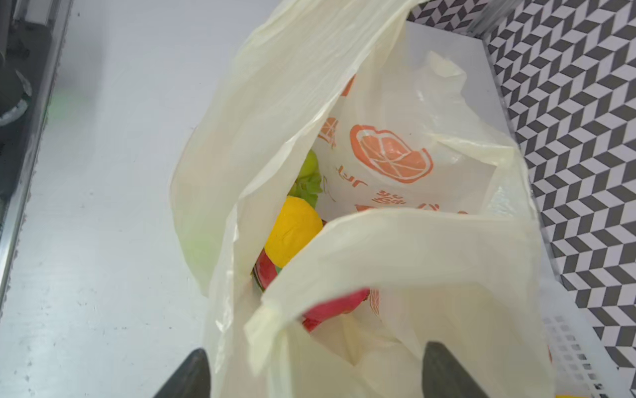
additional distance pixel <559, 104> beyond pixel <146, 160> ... 20.4 centimeters
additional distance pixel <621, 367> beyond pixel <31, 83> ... 13.4 centimeters
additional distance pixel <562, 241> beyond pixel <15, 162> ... 25.4 centimeters
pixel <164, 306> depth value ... 34.1 centimeters
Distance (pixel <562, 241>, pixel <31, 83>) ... 78.0 centimeters
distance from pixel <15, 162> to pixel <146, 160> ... 12.3 centimeters
